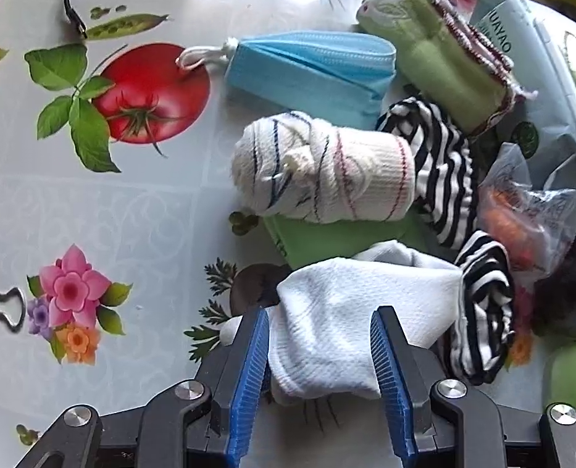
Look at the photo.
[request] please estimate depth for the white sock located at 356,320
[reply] about 14.0 centimeters
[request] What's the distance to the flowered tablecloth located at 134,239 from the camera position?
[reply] about 17.6 centimeters
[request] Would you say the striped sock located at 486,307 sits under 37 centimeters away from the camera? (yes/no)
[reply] yes
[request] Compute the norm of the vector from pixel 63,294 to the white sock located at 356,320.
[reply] about 14.0 centimeters
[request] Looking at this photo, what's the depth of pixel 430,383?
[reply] about 8.1 centimeters
